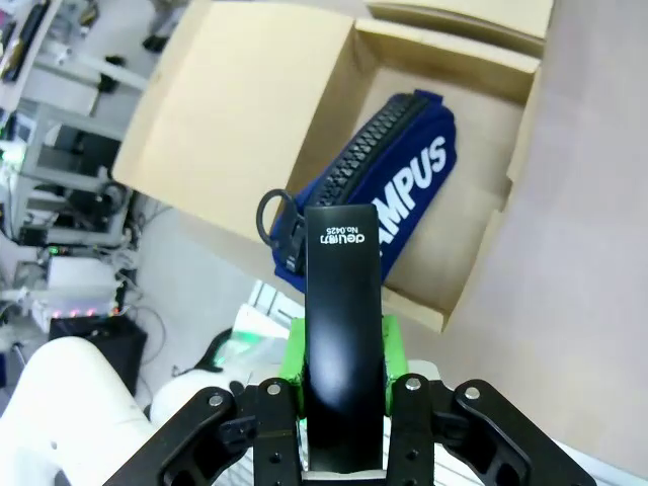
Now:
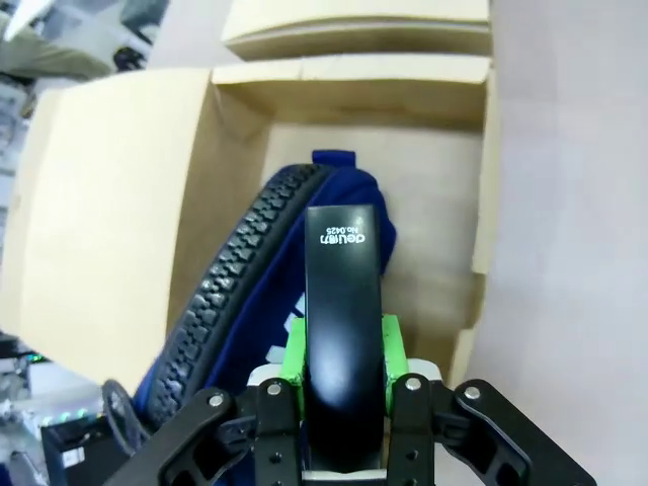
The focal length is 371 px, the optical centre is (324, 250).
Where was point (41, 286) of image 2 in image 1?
[173, 143]
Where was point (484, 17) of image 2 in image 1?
[541, 35]
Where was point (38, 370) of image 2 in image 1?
[60, 263]
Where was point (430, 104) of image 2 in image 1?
[497, 79]
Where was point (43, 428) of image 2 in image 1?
[52, 320]
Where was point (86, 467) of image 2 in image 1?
hidden
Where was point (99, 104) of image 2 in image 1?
[256, 20]
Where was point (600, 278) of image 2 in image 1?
[588, 221]
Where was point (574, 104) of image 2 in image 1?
[592, 104]
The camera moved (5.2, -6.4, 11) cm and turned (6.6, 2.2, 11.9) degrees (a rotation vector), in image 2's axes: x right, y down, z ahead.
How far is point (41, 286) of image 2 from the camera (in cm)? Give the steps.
In image 1: (173, 143)
Lens distortion: too large to triangulate
Depth ~ 24.8 cm
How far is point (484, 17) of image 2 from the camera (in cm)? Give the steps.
In image 1: (541, 35)
Lens distortion: too large to triangulate
Depth ~ 15.5 cm
